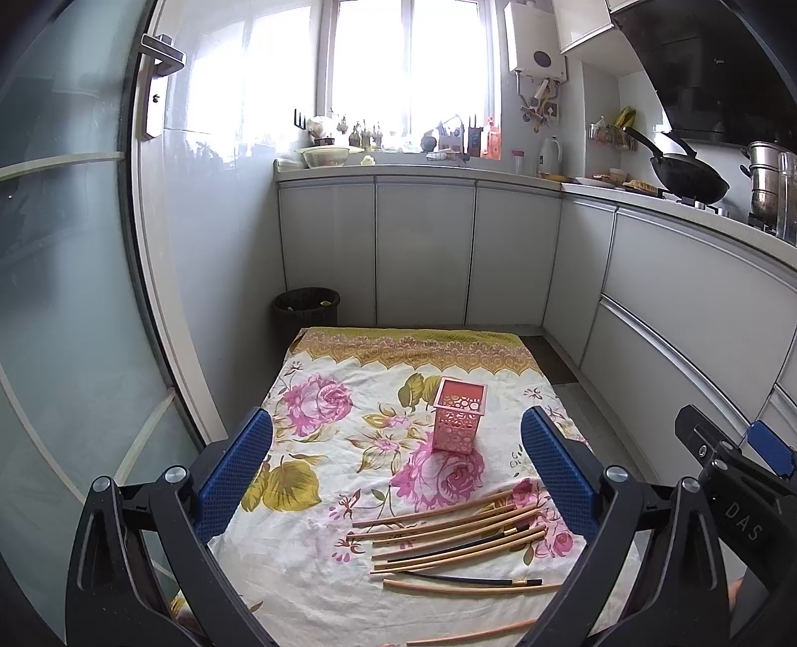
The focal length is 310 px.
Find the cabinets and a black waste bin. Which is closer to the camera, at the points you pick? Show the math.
Cabinets: pixel (423, 249), depth: about 124.8 cm
Black waste bin: pixel (305, 311), depth: about 102.6 cm
Depths: 102.6 < 124.8
Answer: black waste bin
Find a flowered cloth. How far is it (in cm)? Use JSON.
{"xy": [348, 397], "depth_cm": 60.7}
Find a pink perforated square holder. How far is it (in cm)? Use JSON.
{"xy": [459, 422], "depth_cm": 45.3}
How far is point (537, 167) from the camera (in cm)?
151.3
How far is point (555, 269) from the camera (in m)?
1.271
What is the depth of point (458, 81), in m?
1.426
